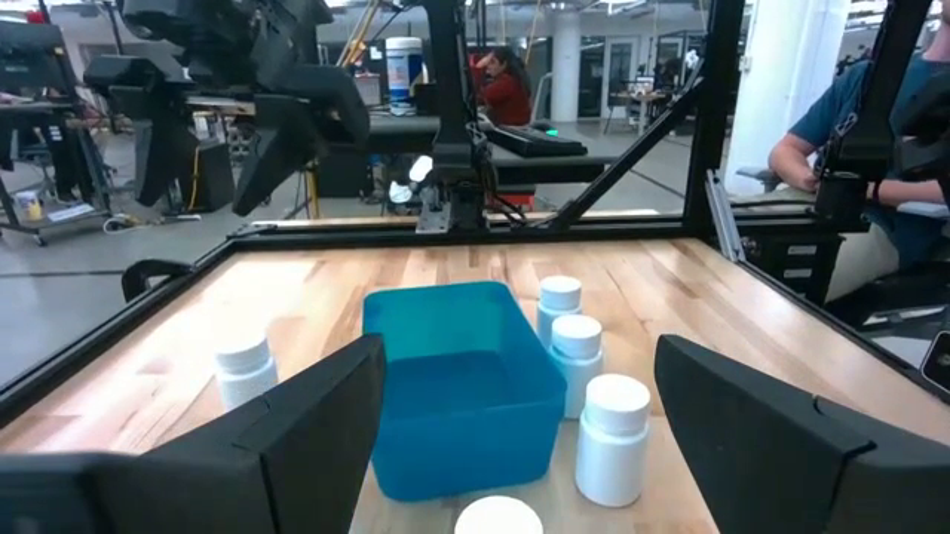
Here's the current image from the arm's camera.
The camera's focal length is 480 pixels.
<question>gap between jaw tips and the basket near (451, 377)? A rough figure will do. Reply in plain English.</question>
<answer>Straight-line range from the fingertips to the basket near (451, 377): 0.34 metres.</answer>
